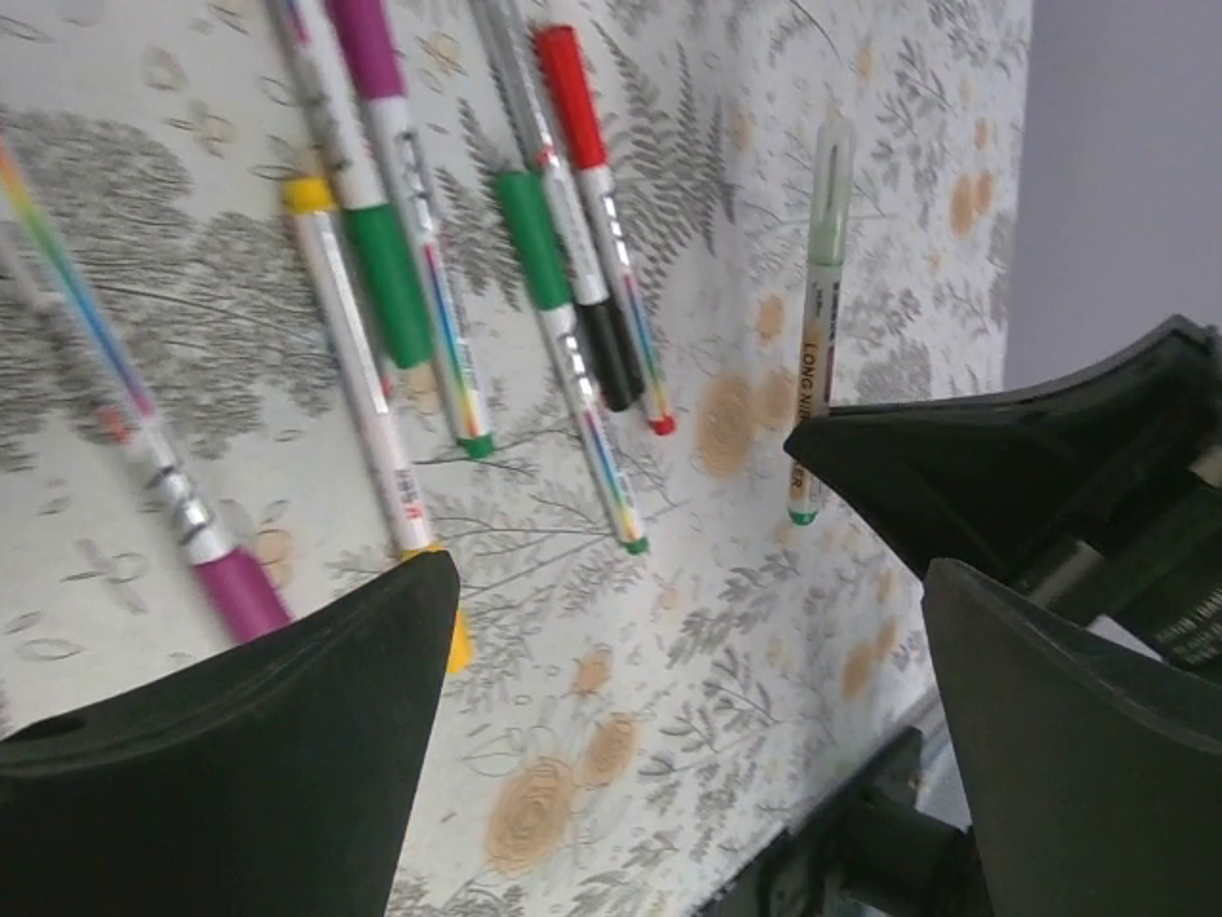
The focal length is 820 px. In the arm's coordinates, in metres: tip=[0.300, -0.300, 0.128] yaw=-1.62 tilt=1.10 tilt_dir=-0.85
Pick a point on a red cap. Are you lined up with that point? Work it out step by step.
Red cap: at (556, 39)
Where the gripper would land if lowered vertically: (333, 484)
Gap right in the image ≈ 0.074 m
Gap up in the image ≈ 0.124 m
Image right, in the arm's axes = (cos(yaw), sin(yaw)) = (cos(-1.62), sin(-1.62)) = (-0.049, -0.999)
Image up, in the arm's axes = (-sin(yaw), cos(yaw)) = (0.999, -0.049)
Move = gap right * image right + gap up * image up = 0.074 * (-0.049, -0.999) + 0.124 * (0.999, -0.049) = (0.120, -0.080) m
New position = tip + move = (0.300, -0.300) + (0.120, -0.080) = (0.420, -0.380) m
Distance to move = sqrt(0.120^2 + (-0.080)^2) = 0.144 m
Lined up (within 0.02 m)? 0.144 >= 0.02, so no
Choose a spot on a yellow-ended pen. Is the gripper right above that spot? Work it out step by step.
Yellow-ended pen: at (310, 201)
Where the gripper would land if lowered vertically: (333, 484)
Gap right in the image ≈ -0.005 m
Gap up in the image ≈ 0.071 m
Image right, in the arm's axes = (cos(yaw), sin(yaw)) = (cos(-1.62), sin(-1.62)) = (-0.049, -0.999)
Image up, in the arm's axes = (-sin(yaw), cos(yaw)) = (0.999, -0.049)
Move = gap right * image right + gap up * image up = -0.005 * (-0.049, -0.999) + 0.071 * (0.999, -0.049) = (0.071, 0.002) m
New position = tip + move = (0.300, -0.300) + (0.071, 0.002) = (0.371, -0.298) m
Distance to move = sqrt(0.071^2 + 0.002^2) = 0.071 m
Lined up (within 0.02 m)? 0.071 >= 0.02, so no
